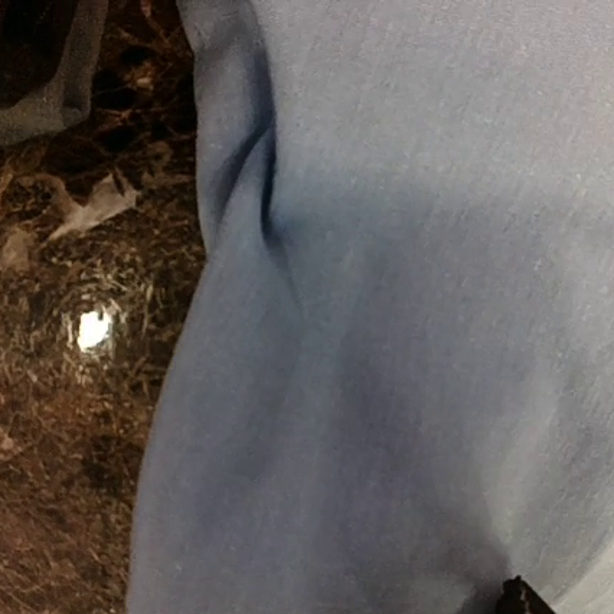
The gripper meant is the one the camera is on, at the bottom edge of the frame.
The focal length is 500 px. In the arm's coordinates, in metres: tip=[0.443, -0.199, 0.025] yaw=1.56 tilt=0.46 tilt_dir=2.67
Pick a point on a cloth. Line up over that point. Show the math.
Cloth: pixel (513, 327)
Going straight down, the gripper lands at: (376, 609)
Gap right in the picture ≈ 0.024 m
Gap up in the picture ≈ 0.057 m
Picture right, in the arm's axes = (cos(yaw), sin(yaw)) = (cos(1.56), sin(1.56)) = (0.011, 1.000)
Picture up, in the arm's axes = (-sin(yaw), cos(yaw)) = (-1.000, 0.011)
Move = gap right × picture right + gap up × picture up = 0.024 × (0.011, 1.000) + 0.057 × (-1.000, 0.011) = (-0.057, 0.025) m
New position = tip + move = (0.443, -0.199) + (-0.057, 0.025) = (0.386, -0.174) m
Distance to move = √((-0.057)² + 0.025²) = 0.062 m
Already lined up (within 0.02 m)? 0.062 ≥ 0.02, so no
